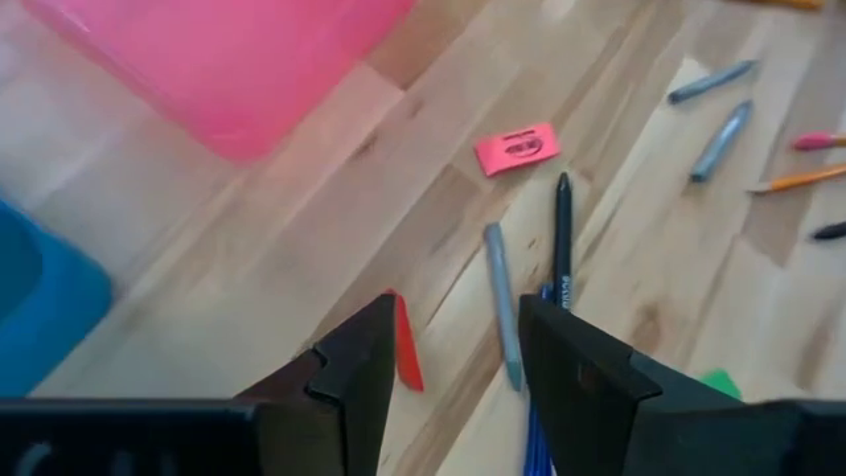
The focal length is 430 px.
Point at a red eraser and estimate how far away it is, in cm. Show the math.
Position in the image: (526, 146)
Opposite edges: (512, 133), (522, 166)
Size in the image = √((522 − 512)² + (166 − 133)²) = 34 px
Actual size ≈ 2.1 cm
Distance = focal length × actual size / size in the image = 430 × 2.1 / 34 = 26.6 cm
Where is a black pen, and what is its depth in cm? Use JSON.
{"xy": [562, 266], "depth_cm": 23.9}
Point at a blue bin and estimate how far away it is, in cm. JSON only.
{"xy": [54, 283], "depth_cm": 14.1}
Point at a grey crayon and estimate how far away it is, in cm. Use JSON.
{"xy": [718, 147], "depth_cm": 29.0}
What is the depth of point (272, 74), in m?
0.236
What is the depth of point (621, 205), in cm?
26.6
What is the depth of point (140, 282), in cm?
19.7
